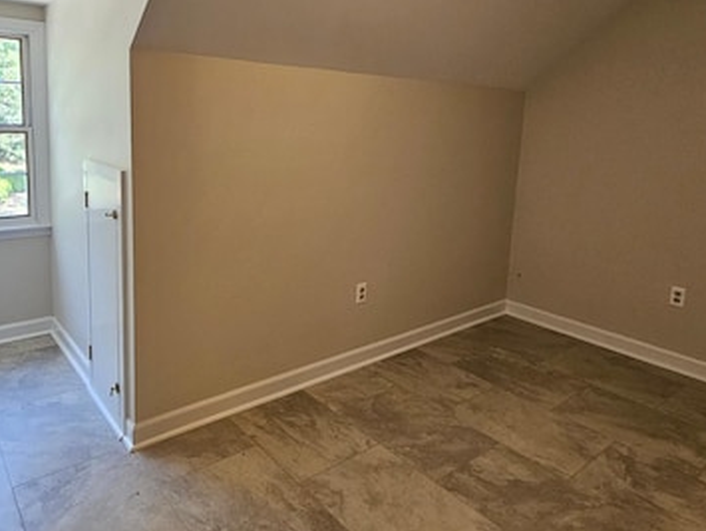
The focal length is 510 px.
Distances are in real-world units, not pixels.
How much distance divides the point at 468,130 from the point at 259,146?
178cm

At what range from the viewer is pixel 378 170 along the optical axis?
122 inches

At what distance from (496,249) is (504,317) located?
1.87 ft

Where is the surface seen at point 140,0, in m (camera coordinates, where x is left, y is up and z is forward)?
(0.83, 1.03, 1.75)

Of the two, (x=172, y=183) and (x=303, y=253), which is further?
(x=303, y=253)

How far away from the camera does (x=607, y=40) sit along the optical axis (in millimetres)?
3527

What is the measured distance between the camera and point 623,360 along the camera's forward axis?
3.80 metres

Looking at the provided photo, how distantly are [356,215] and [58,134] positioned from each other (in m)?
1.90

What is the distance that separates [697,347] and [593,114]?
1.61 metres

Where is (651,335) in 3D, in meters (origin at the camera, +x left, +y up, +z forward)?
(-1.92, -0.40, 3.80)

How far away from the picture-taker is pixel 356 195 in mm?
3021

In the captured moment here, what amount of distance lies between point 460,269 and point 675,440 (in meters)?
1.53

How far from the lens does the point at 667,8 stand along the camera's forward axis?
327 cm

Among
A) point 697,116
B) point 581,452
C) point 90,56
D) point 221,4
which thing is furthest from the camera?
point 697,116

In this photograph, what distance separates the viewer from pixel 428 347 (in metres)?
3.74

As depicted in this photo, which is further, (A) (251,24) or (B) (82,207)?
(B) (82,207)

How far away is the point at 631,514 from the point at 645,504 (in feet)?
0.35

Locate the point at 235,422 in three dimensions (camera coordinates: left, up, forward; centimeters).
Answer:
(62, -77, 267)

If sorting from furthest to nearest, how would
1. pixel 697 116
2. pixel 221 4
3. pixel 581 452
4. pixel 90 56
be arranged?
1. pixel 697 116
2. pixel 581 452
3. pixel 90 56
4. pixel 221 4

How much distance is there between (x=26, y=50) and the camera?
2804 mm

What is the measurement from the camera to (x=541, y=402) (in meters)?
3.18

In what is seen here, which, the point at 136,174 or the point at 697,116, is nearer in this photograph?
the point at 136,174

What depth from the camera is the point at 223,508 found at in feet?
7.01
